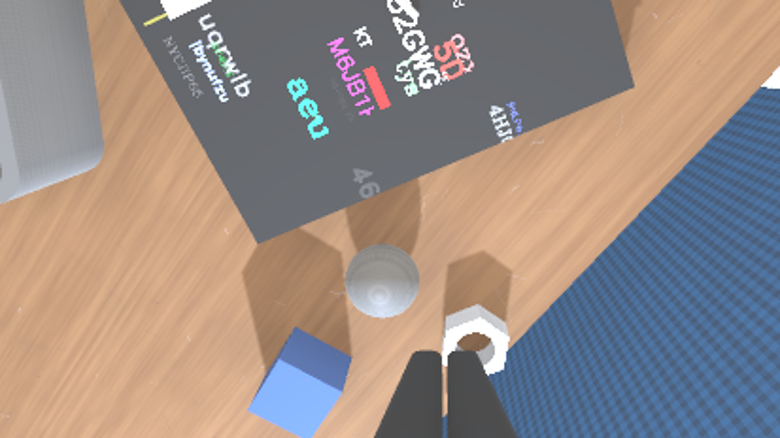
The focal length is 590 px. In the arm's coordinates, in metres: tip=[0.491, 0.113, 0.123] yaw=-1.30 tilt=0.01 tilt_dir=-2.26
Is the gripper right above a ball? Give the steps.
Ball: pixel (382, 280)
Where the gripper would land: (440, 160)
Error right in the picture ≈ -0.031 m
Error up in the picture ≈ -0.061 m
Picture right, in the arm's axes = (cos(yaw), sin(yaw)) = (cos(-1.30), sin(-1.30)) = (0.267, -0.964)
Picture up, in the arm's axes = (-sin(yaw), cos(yaw)) = (0.964, 0.267)
Move = error right × picture right + error up × picture up = -0.031 × (0.267, -0.964) + (-0.061) × (0.964, 0.267) = (-0.067, 0.014) m
New position = tip + move = (0.491, 0.113) + (-0.067, 0.014) = (0.424, 0.127) m
Length of the move = √((-0.067)² + 0.014²) = 0.068 m
Lined up (within 0.02 m)? 0.068 ≥ 0.02, so no
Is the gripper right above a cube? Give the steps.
Cube: pixel (301, 384)
Where the gripper would land: (440, 160)
Error right in the picture ≈ -0.082 m
Error up in the picture ≈ -0.126 m
Picture right, in the arm's axes = (cos(yaw), sin(yaw)) = (cos(-1.30), sin(-1.30)) = (0.267, -0.964)
Picture up, in the arm's axes = (-sin(yaw), cos(yaw)) = (0.964, 0.267)
Move = error right × picture right + error up × picture up = -0.082 × (0.267, -0.964) + (-0.126) × (0.964, 0.267) = (-0.143, 0.045) m
New position = tip + move = (0.491, 0.113) + (-0.143, 0.045) = (0.348, 0.158) m
Length of the move = √((-0.143)² + 0.045²) = 0.150 m
Lined up (within 0.02 m)? 0.150 ≥ 0.02, so no
